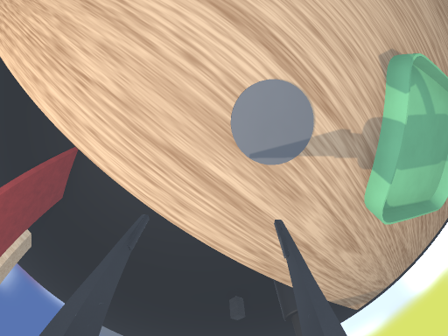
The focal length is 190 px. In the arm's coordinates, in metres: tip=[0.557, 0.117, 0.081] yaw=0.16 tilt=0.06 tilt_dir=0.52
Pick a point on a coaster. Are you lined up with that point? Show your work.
Coaster: at (272, 122)
Where the gripper would land: (213, 166)
Gap right in the image ≈ 0.062 m
Gap up in the image ≈ 0.053 m
Image right, in the arm's axes = (cos(yaw), sin(yaw)) = (cos(0.16), sin(0.16)) = (0.987, 0.159)
Image up, in the arm's axes = (-sin(yaw), cos(yaw)) = (-0.159, 0.987)
Move = gap right * image right + gap up * image up = 0.062 * (0.987, 0.159) + 0.053 * (-0.159, 0.987) = (0.053, 0.062) m
New position = tip + move = (0.557, 0.117) + (0.053, 0.062) = (0.610, 0.179) m
Distance to move = sqrt(0.053^2 + 0.062^2) = 0.082 m
Lined up (within 0.02 m)? 0.082 >= 0.02, so no
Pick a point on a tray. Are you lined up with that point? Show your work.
Tray: at (417, 144)
Where the gripper would land: (213, 166)
Gap right in the image ≈ 0.356 m
Gap up in the image ≈ 0.046 m
Image right, in the arm's axes = (cos(yaw), sin(yaw)) = (cos(0.16), sin(0.16)) = (0.987, 0.159)
Image up, in the arm's axes = (-sin(yaw), cos(yaw)) = (-0.159, 0.987)
Move = gap right * image right + gap up * image up = 0.356 * (0.987, 0.159) + 0.046 * (-0.159, 0.987) = (0.344, 0.102) m
New position = tip + move = (0.557, 0.117) + (0.344, 0.102) = (0.901, 0.219) m
Distance to move = sqrt(0.344^2 + 0.102^2) = 0.359 m
Lined up (within 0.02 m)? 0.359 >= 0.02, so no
